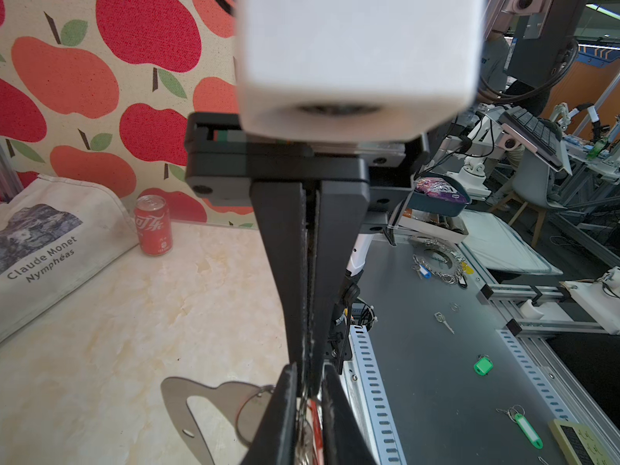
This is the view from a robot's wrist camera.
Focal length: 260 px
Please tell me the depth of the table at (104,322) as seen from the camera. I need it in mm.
453 millimeters
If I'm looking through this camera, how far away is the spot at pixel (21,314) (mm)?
414 millimeters
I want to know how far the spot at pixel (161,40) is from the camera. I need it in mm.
512 millimeters
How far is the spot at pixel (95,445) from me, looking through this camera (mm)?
337 millimeters
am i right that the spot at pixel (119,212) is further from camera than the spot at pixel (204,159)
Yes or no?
yes
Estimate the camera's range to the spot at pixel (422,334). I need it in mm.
575 millimeters
